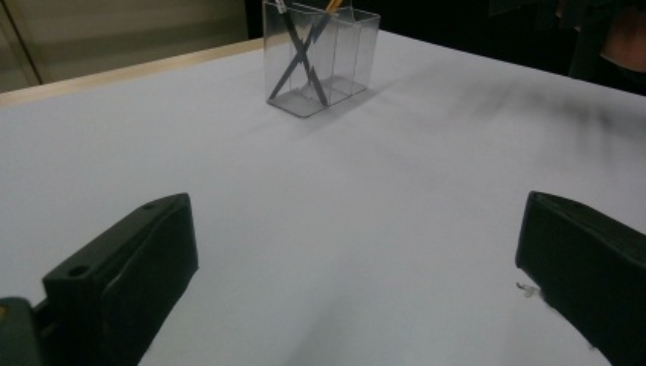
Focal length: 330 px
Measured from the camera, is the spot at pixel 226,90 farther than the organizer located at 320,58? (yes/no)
yes
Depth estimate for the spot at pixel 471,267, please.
roughly 0.206 m
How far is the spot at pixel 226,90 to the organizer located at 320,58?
roughly 0.128 m
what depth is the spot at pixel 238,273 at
roughly 0.189 m
